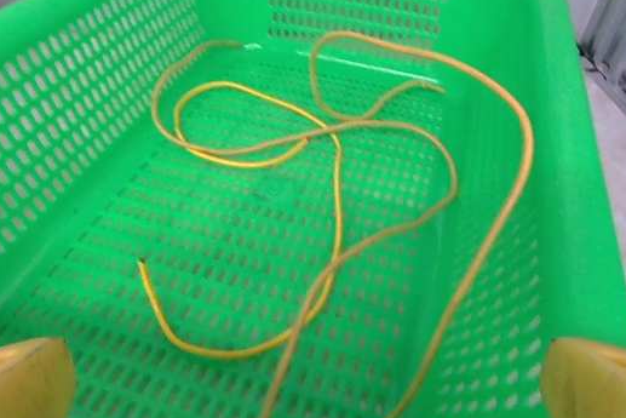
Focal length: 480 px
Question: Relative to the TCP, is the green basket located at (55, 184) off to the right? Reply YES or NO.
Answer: NO

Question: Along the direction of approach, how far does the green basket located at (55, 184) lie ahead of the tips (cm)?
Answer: 15.7 centimetres

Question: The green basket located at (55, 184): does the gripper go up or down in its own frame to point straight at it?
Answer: down

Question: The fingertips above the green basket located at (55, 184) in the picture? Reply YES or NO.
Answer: NO

